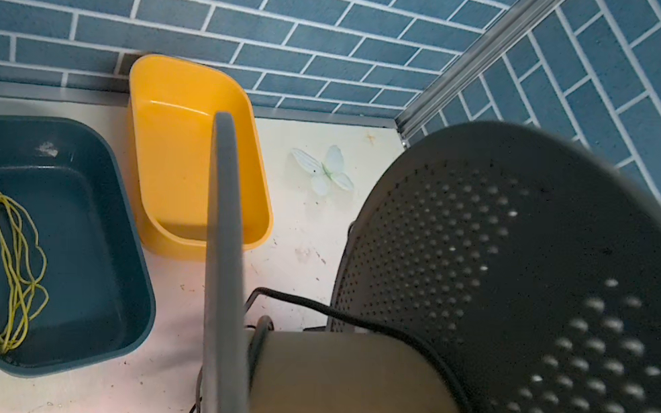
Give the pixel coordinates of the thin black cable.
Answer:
[320, 309]

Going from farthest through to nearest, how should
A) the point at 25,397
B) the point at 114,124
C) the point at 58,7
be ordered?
the point at 114,124 → the point at 58,7 → the point at 25,397

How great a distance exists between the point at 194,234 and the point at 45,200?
17.8 centimetres

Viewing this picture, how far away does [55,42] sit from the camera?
51.0cm

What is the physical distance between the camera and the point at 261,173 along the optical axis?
0.583 metres

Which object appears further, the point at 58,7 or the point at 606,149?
the point at 606,149

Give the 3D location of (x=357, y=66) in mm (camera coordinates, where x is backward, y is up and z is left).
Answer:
(-807, 197, -29)

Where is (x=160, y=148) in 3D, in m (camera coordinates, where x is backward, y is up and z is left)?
(-0.580, 0.071, 0.224)

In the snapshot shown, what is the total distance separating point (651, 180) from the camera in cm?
73.5

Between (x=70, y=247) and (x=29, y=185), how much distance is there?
0.079 metres

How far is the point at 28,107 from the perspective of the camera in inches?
19.71

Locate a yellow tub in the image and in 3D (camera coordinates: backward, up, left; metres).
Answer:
[167, 148], at (-0.586, 0.071, 0.216)

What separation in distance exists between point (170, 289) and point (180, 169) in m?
0.162

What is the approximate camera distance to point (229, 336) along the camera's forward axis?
0.236ft

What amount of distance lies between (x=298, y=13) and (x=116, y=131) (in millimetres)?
276

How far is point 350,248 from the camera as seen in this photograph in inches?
7.29

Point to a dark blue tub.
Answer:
[132,287]

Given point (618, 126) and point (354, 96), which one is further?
point (354, 96)

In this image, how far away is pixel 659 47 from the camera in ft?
2.451

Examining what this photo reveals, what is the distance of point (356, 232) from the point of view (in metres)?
0.181
